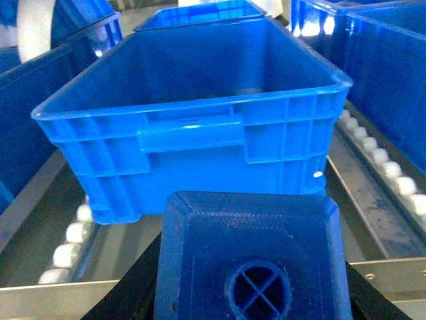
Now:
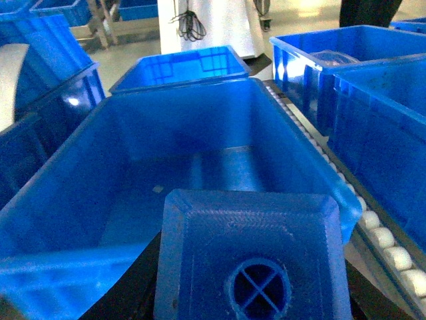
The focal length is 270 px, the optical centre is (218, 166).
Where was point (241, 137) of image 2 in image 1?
[255, 79]
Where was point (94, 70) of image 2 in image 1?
[115, 20]
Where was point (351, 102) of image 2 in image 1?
[361, 38]
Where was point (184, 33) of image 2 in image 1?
out of view
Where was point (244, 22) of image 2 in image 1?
out of view
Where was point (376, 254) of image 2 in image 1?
[370, 169]
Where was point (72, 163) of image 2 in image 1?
[106, 76]
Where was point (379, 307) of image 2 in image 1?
on the gripper
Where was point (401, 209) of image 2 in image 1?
[397, 129]
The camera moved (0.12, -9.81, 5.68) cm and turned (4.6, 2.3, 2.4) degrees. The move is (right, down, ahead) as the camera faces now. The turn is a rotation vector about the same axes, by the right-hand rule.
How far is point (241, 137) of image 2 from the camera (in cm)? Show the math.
Same point in image 1: (255, 79)
Lens distortion: small
Corrected for the turn = (255, 79) rotated by (-4.6, -2.3, -2.4) degrees = (240, 101)
Parallax in y = 101 - 137 = -36 px
Pixels from centre = 101 - 166 = -65 px
Depth = (focal length * move down - pixels from centre * move ahead) / parallax = (270 * (-9.81) - (-65) * 5.68) / (-36) = (-2648.7 - (-369.2)) / (-36) = -2279.5 / (-36) = 63.3 cm
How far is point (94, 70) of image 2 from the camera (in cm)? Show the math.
Same point in image 1: (115, 20)
Lens distortion: small
Corrected for the turn = (115, 20) rotated by (-4.6, -2.3, -2.4) degrees = (101, 49)
Parallax in y = 49 - 70 = -21 px
Pixels from centre = 49 - 166 = -117 px
Depth = (focal length * move down - pixels from centre * move ahead) / parallax = (270 * (-9.81) - (-117) * 5.68) / (-21) = (-2648.7 - (-664.56)) / (-21) = -1984.14 / (-21) = 94.5 cm
